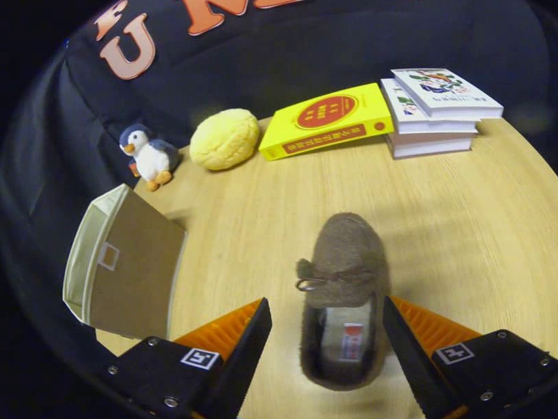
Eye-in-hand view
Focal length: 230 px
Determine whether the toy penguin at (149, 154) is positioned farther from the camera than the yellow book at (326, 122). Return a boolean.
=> true
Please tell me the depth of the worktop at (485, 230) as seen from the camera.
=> 19.1 cm
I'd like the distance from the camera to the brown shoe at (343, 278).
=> 18.0 cm
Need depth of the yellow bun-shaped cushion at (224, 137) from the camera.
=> 42.2 cm
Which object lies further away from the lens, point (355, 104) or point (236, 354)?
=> point (355, 104)
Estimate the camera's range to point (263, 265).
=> 30.7 cm
